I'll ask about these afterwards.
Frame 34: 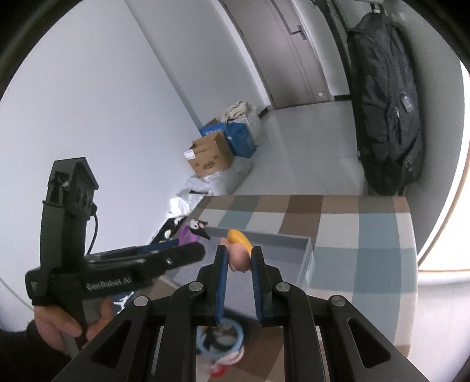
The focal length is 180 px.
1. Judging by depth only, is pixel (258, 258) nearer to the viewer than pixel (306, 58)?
Yep
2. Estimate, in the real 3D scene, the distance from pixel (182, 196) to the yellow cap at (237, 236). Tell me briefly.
That's roughly 1.104 meters.
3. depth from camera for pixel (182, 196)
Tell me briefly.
Approximately 1.164 meters.
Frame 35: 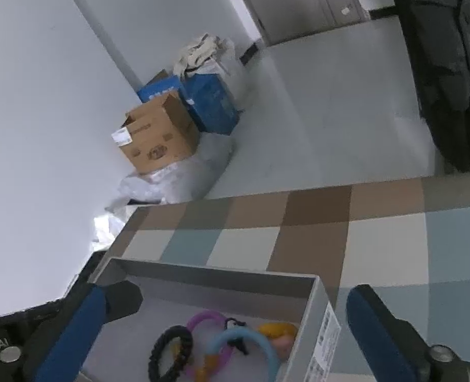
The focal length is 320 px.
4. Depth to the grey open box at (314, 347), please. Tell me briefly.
About 0.142 meters from the camera.
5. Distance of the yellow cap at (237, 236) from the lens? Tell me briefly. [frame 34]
I'd estimate 0.131 meters.
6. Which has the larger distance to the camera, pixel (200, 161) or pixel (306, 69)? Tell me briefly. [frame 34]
Pixel (306, 69) is deeper.
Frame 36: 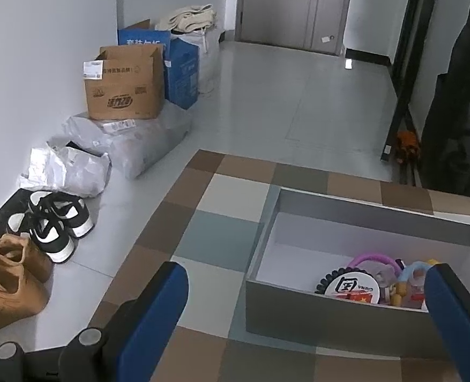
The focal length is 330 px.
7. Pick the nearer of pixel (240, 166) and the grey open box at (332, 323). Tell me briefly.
The grey open box at (332, 323), by the look of it.
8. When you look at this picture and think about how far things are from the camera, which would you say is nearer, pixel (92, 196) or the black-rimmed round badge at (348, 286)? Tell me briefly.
The black-rimmed round badge at (348, 286), it seems.
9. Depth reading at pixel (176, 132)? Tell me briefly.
1.184 meters or so.
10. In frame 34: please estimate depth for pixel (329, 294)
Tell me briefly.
Depth: 0.177 meters.
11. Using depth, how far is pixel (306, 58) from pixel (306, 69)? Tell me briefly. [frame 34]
Roughly 0.154 meters.
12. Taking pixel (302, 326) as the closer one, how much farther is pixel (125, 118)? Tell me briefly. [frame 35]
1.148 meters behind.
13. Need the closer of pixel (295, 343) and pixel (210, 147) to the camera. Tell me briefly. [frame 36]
Pretty sure it's pixel (295, 343).
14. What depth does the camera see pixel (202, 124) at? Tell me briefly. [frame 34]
Pixel (202, 124) sits about 1.400 meters away.
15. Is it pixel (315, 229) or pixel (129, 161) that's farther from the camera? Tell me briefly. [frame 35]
Pixel (129, 161).
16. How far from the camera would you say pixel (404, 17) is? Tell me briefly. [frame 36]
1.910 meters.
